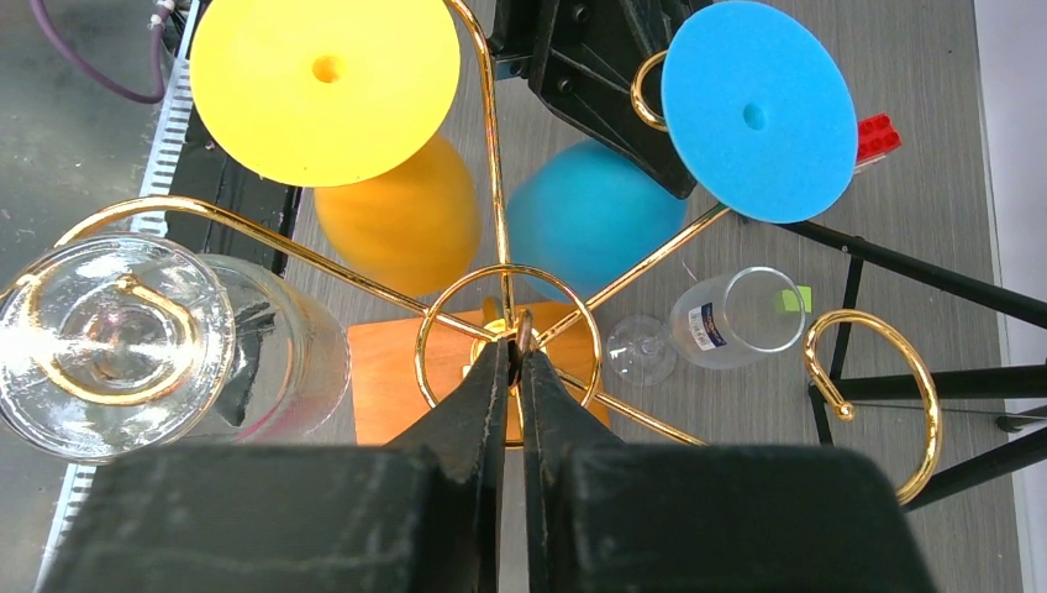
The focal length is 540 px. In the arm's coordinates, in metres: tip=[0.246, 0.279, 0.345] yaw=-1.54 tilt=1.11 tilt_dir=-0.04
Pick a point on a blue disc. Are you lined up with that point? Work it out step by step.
Blue disc: pixel (761, 120)
Where the gripper would land if lowered straight down: (471, 400)
Offset right in the picture ≈ 0.080 m
Offset up in the picture ≈ 0.080 m
Picture right, in the arm's axes = (cos(yaw), sin(yaw)) = (cos(-1.54), sin(-1.54)) = (0.031, -1.000)
Picture up, in the arm's axes = (-sin(yaw), cos(yaw)) = (1.000, 0.031)
Move = offset right × picture right + offset up × picture up = 0.080 × (0.031, -1.000) + 0.080 × (1.000, 0.031) = (0.082, -0.078) m
New position = tip + move = (0.246, 0.279) + (0.082, -0.078) = (0.328, 0.201) m
Distance to move = √(0.082² + (-0.078)²) = 0.113 m
Lined up (within 0.02 m)? 0.113 ≥ 0.02, so no
